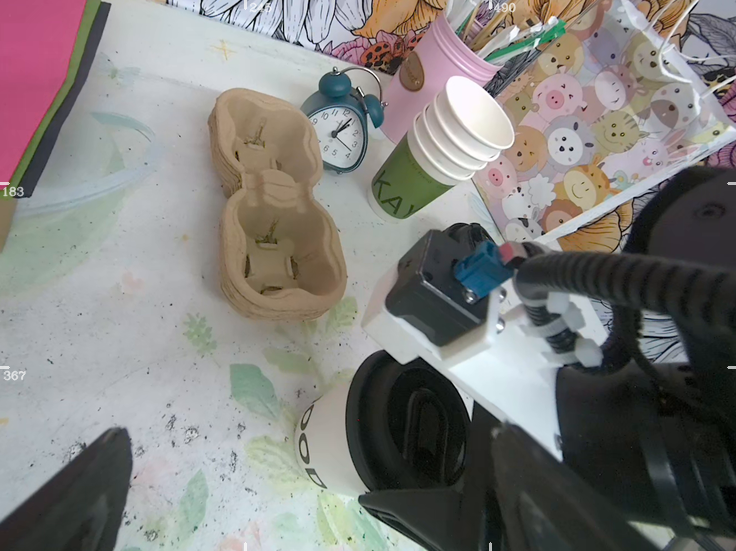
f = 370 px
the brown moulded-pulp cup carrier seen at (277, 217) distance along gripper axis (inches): 10
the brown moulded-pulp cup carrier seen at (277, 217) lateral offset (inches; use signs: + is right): -1
